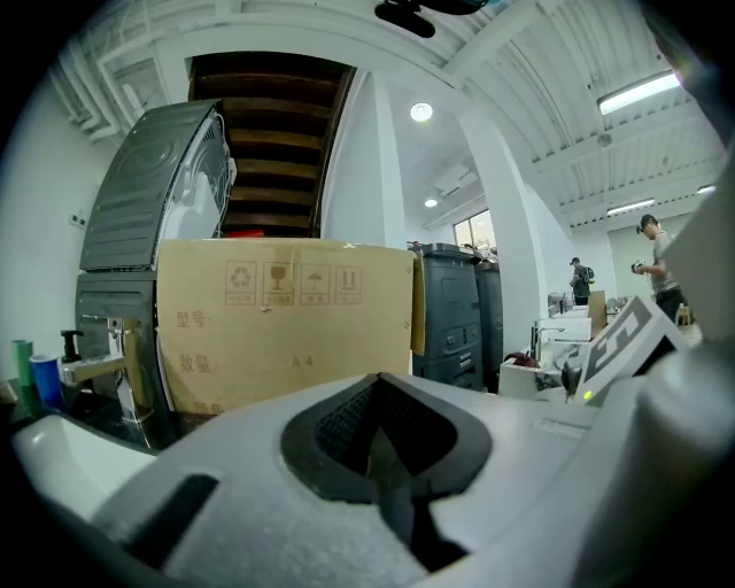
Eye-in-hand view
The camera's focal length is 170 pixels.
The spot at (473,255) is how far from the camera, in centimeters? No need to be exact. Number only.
88
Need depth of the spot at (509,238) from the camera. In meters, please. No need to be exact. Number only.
0.89
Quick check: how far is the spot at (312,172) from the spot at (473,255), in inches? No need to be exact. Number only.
59
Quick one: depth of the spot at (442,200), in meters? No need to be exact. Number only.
5.92
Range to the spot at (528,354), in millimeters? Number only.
559
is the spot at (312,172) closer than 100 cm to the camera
no
